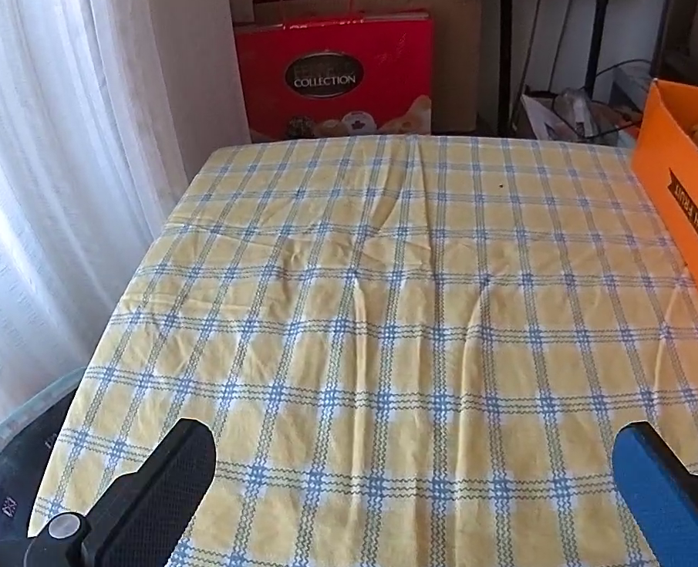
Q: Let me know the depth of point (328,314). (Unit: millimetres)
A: 287 millimetres.
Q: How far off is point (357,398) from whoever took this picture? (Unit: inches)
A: 9.5 inches.
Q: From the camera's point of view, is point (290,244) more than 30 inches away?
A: No.
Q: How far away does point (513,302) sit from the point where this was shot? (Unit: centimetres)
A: 28.1 centimetres.
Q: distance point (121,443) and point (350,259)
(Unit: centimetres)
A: 18.9 centimetres.
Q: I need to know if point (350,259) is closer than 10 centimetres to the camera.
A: No.
